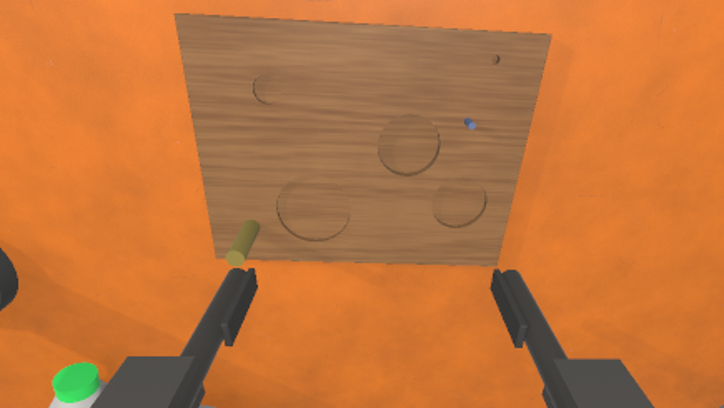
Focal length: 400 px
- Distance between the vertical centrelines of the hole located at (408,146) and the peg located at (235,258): 12.0 cm
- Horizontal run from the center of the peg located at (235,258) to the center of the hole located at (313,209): 4.5 cm
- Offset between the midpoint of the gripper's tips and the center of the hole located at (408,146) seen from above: 3.2 cm
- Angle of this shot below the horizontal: 66 deg
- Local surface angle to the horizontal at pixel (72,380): 90 deg
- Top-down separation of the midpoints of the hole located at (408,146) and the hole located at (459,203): 5.4 cm
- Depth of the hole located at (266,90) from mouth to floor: 0.4 cm
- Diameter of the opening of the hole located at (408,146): 4.0 cm
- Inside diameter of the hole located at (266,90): 1.6 cm
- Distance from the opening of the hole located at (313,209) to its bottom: 0.3 cm
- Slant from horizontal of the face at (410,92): 0 deg
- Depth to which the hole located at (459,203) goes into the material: 0.4 cm
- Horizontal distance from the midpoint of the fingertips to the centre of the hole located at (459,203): 6.4 cm
